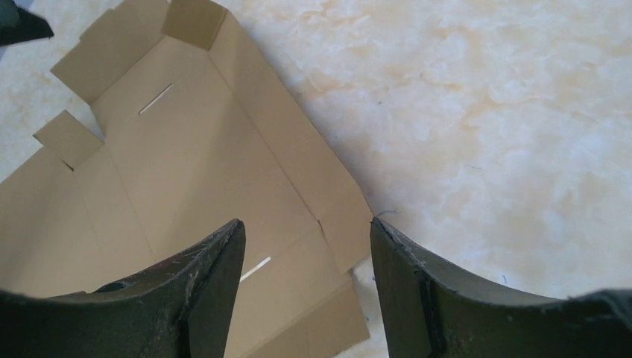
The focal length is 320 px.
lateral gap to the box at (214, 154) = Left by 0.11 m
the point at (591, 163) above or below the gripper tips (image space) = Above
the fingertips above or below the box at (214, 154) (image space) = Below
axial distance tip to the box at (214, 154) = 0.18 m
